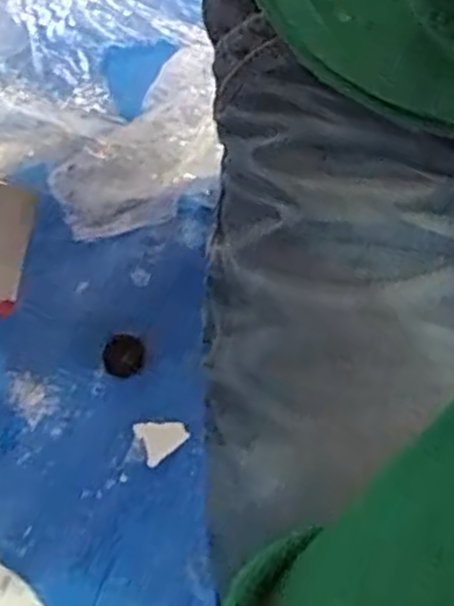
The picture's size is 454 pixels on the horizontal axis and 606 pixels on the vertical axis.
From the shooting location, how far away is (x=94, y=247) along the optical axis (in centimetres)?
67.2

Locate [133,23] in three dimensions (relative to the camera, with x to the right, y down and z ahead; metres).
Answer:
(-0.094, -0.276, 0.726)

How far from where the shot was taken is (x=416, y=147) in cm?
31.9

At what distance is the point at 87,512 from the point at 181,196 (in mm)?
254

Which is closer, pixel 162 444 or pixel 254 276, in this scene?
pixel 254 276

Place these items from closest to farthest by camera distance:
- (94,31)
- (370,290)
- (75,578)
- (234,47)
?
(370,290) < (234,47) < (75,578) < (94,31)

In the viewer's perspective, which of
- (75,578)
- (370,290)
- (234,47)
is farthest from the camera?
(75,578)

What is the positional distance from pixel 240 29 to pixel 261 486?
0.211 m

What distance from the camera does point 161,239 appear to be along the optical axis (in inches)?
26.23

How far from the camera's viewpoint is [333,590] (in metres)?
0.221

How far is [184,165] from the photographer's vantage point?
2.203 feet

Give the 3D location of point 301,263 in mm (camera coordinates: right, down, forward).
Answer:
(32, -17, 324)

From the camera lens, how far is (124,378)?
0.646m

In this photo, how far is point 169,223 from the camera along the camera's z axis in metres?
0.667

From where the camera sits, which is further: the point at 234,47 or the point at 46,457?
the point at 46,457

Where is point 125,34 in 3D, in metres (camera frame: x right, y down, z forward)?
(-0.101, -0.263, 0.724)

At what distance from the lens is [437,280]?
12.13 inches

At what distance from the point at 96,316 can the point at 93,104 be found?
207 mm

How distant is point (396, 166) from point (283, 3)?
86 mm

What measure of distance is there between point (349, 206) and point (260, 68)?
3.36 inches

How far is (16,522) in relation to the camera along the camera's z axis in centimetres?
62.3

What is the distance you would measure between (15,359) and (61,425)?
6.5cm
